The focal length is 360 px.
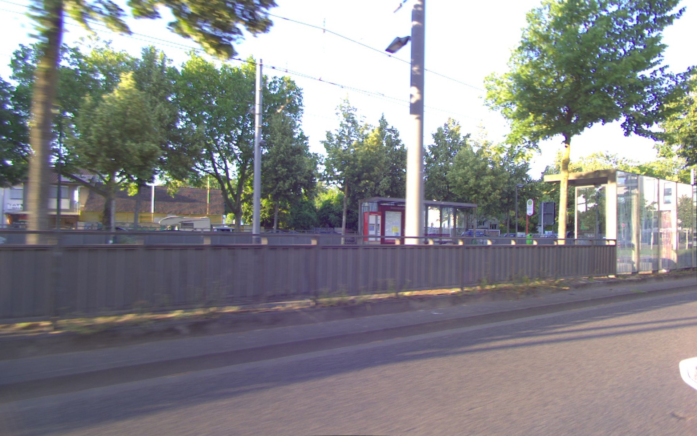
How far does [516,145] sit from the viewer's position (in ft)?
34.3

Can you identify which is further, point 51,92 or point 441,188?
point 441,188

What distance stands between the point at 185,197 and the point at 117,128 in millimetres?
37712

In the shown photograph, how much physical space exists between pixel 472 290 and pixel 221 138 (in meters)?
32.8

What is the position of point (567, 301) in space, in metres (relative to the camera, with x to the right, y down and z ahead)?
(4.12, 1.48, 6.80)

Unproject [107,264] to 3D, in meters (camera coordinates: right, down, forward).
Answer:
(-2.61, 0.45, 3.82)

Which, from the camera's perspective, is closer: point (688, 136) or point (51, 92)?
point (51, 92)

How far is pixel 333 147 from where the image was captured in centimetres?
1780

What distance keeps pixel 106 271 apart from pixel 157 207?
4763 cm

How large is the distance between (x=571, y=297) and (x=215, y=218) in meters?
45.8

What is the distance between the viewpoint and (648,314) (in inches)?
250

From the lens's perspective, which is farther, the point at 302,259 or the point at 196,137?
the point at 196,137

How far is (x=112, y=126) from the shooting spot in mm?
13747

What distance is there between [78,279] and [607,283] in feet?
33.8

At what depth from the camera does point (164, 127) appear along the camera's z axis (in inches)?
991

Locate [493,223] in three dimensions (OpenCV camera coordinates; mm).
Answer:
(31242, 528, 78635)

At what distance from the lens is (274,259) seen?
473 cm

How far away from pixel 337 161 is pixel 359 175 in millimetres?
1676

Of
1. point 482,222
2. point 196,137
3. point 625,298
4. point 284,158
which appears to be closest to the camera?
point 625,298

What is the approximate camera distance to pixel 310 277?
499 centimetres

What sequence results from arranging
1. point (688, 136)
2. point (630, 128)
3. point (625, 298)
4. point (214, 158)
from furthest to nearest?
point (214, 158), point (688, 136), point (630, 128), point (625, 298)

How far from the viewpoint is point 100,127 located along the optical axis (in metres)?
12.6

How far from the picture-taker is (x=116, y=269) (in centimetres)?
384
